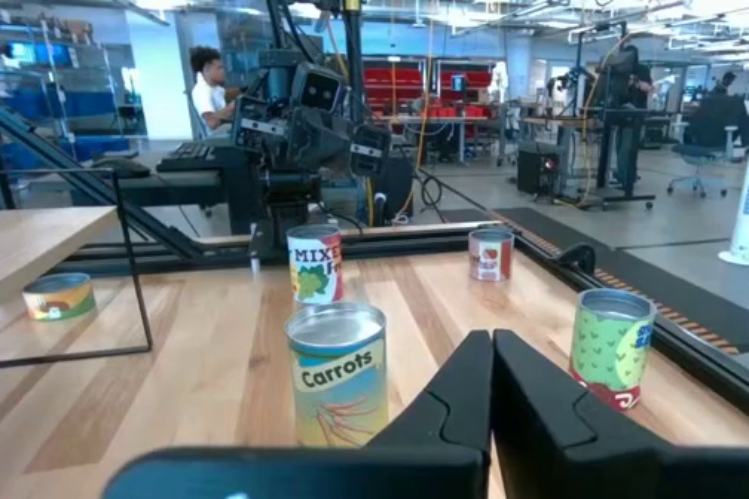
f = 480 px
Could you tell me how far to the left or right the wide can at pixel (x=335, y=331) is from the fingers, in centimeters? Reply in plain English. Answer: 8.2cm left.
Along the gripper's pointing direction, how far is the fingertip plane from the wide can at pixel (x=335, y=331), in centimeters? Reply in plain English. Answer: Roughly 18.9cm.
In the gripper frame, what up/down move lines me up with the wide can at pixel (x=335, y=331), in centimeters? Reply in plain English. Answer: You'd move 9.3cm down.
